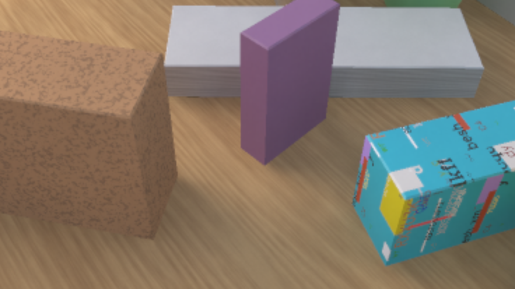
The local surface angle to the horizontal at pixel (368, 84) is 90 degrees.
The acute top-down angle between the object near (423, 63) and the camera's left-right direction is 0 degrees.
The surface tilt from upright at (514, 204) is 0 degrees.
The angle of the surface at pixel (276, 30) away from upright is 90 degrees.
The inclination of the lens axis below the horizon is 48 degrees.
